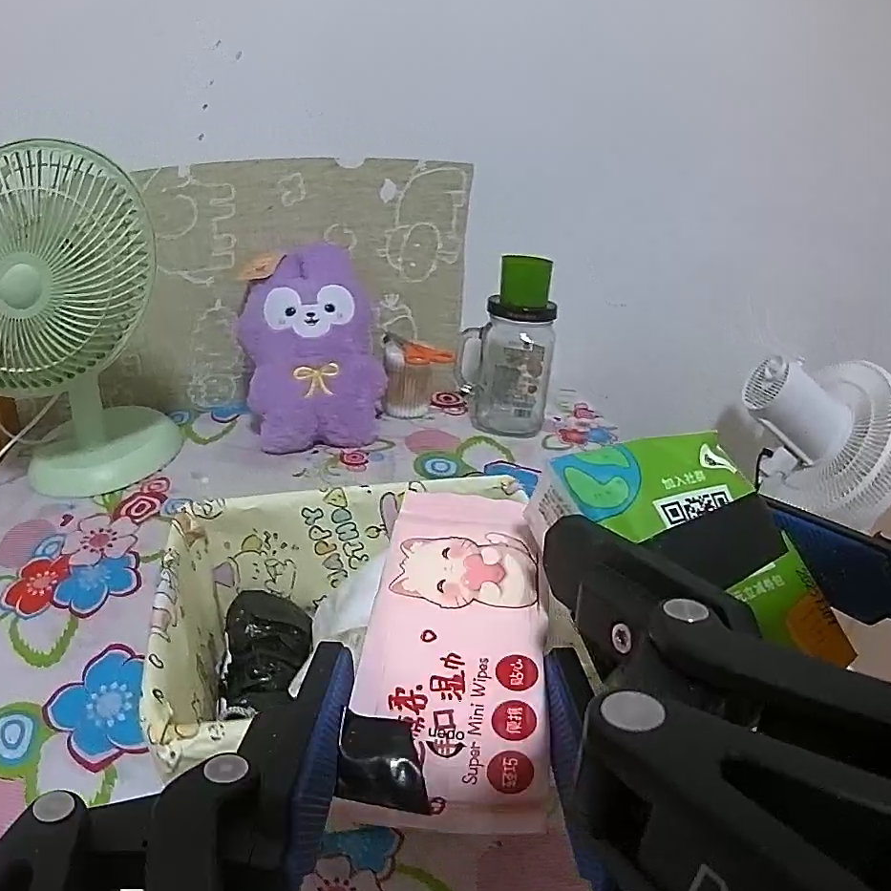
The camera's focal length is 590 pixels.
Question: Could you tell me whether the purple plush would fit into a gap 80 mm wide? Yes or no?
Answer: No.

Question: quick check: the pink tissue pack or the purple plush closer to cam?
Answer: The pink tissue pack.

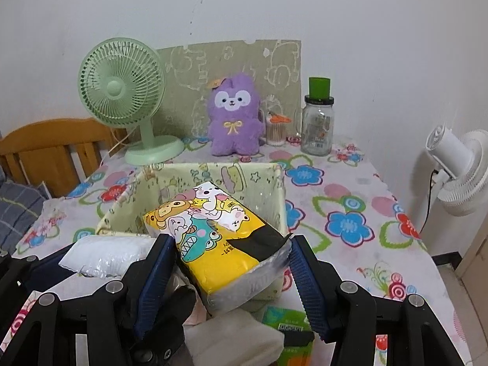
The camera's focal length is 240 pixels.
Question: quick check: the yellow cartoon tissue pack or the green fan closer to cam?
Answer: The yellow cartoon tissue pack.

